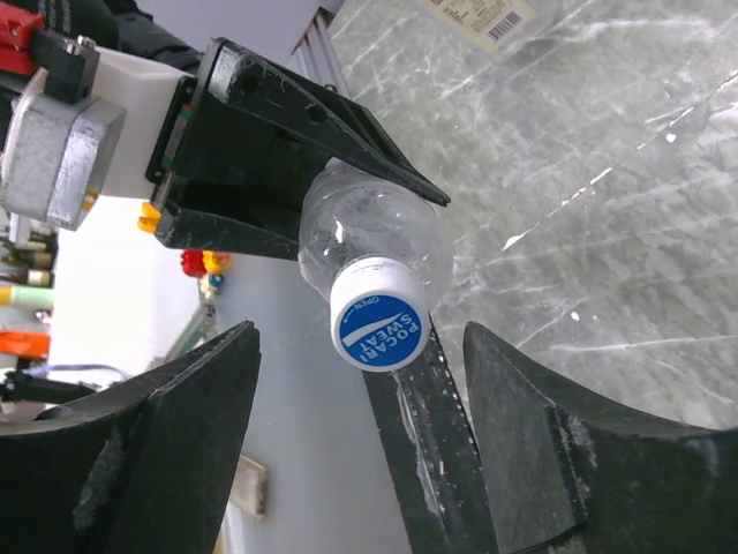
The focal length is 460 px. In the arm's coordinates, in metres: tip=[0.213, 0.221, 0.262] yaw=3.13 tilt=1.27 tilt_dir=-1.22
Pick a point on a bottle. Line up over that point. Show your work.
Bottle: at (393, 294)
Spot straight below the gripper: (650, 357)
Gap right in the picture ≈ 0.021 m, ignoring height (the point only appears left of the landing spot because of the viewpoint)
Gap up in the picture ≈ 0.009 m
Picture right, in the arm's axes = (cos(yaw), sin(yaw)) = (cos(3.13), sin(3.13)) = (-1.000, 0.012)
Picture up, in the arm's axes = (-sin(yaw), cos(yaw)) = (-0.012, -1.000)
Move = gap right · picture right + gap up · picture up = 0.021 · (-1.000, 0.012) + 0.009 · (-0.012, -1.000) = (-0.021, -0.009) m
New position = tip + move = (0.213, 0.221) + (-0.021, -0.009) = (0.192, 0.212) m
Length of the move = √((-0.021)² + (-0.009)²) = 0.023 m
Lined up already (within 0.02 m)? 0.023 ≥ 0.02, so no
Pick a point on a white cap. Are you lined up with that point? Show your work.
White cap: at (381, 320)
Spot straight below the gripper: (650, 357)
Gap right in the picture ≈ 0.015 m, ignoring height (the point only appears left of the landing spot because of the viewpoint)
Gap up in the picture ≈ 0.002 m
Picture right, in the arm's axes = (cos(yaw), sin(yaw)) = (cos(3.13), sin(3.13)) = (-1.000, 0.012)
Picture up, in the arm's axes = (-sin(yaw), cos(yaw)) = (-0.012, -1.000)
Move = gap right · picture right + gap up · picture up = 0.015 · (-1.000, 0.012) + 0.002 · (-0.012, -1.000) = (-0.015, -0.002) m
New position = tip + move = (0.213, 0.221) + (-0.015, -0.002) = (0.198, 0.219) m
Length of the move = √((-0.015)² + (-0.002)²) = 0.015 m
Lined up (within 0.02 m)? 0.015 < 0.02, so yes
